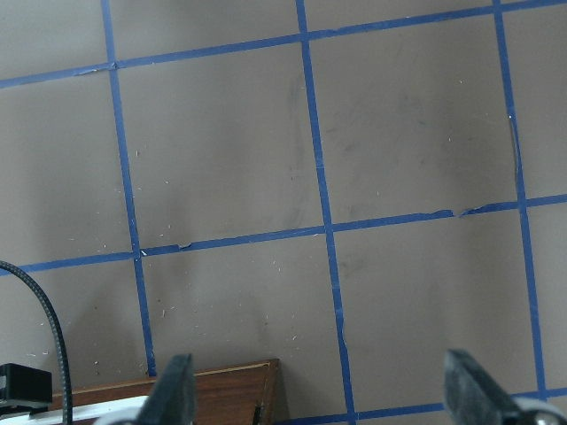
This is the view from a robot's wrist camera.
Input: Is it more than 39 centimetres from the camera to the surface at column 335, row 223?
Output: Yes
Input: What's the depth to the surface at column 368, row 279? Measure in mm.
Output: 511 millimetres
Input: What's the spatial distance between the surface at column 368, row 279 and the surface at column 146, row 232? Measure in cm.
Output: 28.4 centimetres
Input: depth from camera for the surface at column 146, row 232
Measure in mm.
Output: 519 millimetres
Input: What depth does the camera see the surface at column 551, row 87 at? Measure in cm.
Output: 49.6 centimetres
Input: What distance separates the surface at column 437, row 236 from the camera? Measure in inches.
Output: 19.9 inches
